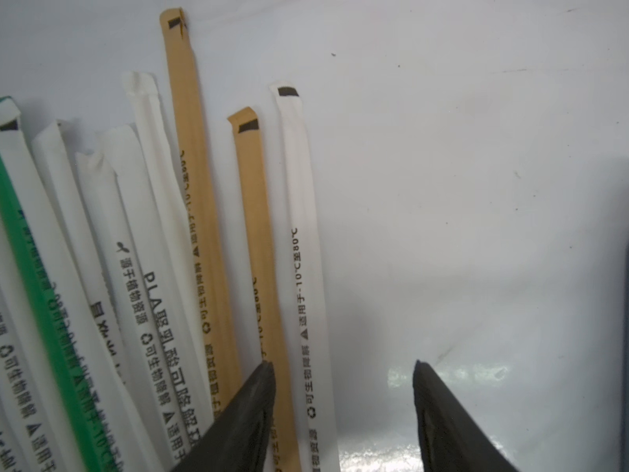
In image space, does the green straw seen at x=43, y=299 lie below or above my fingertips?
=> above
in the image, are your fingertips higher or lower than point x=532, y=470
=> higher
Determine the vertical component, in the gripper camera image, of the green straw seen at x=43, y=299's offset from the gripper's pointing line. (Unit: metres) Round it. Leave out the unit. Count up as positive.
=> 0.02
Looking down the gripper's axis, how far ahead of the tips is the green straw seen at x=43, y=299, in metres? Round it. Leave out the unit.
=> 0.02
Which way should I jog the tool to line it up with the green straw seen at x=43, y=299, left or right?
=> left
